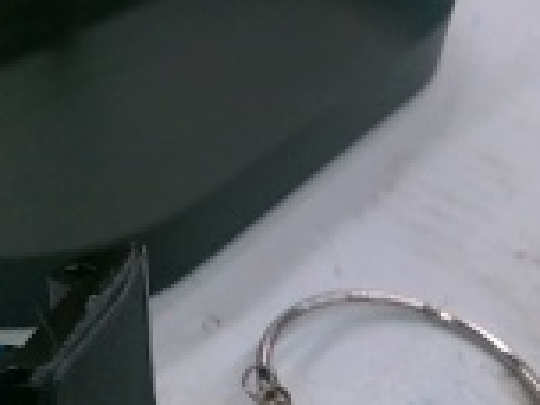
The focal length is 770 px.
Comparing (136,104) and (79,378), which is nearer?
(79,378)

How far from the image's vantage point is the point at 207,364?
22.4 cm

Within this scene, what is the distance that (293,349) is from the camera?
0.756ft

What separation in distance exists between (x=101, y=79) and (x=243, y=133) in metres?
0.066

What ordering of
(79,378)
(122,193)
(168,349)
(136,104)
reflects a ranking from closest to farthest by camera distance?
(79,378), (168,349), (122,193), (136,104)

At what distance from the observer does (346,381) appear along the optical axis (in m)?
0.223

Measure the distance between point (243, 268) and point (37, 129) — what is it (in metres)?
0.103

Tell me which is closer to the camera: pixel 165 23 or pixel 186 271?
pixel 186 271

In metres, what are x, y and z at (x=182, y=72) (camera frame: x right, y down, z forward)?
(-0.036, -0.054, 0.338)

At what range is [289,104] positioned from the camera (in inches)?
12.87

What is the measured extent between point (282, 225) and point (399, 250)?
0.042 m

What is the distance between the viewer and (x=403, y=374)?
22.6 cm

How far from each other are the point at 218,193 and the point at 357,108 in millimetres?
82

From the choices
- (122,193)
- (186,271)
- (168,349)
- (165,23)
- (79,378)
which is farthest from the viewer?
(165,23)

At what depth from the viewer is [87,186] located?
0.909 ft

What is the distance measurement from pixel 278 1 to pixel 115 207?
0.171m

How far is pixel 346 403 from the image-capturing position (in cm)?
21.7

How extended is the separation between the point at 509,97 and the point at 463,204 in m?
0.084

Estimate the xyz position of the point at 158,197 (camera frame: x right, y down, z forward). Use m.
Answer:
(-0.039, -0.001, 0.276)

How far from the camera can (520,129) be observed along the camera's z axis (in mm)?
332

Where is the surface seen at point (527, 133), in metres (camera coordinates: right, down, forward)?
(0.110, -0.029, 0.331)

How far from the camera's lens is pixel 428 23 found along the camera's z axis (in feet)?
1.217
